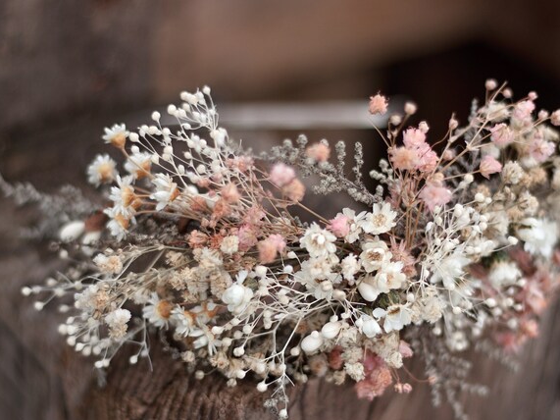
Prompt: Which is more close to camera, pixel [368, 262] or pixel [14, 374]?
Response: pixel [368, 262]

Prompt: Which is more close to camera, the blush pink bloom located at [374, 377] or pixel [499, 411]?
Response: the blush pink bloom located at [374, 377]

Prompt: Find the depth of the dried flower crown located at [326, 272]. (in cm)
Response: 32.9 cm

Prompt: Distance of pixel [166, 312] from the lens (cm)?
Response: 34.9 cm

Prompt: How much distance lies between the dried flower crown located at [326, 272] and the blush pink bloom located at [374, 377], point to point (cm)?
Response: 4.0 cm

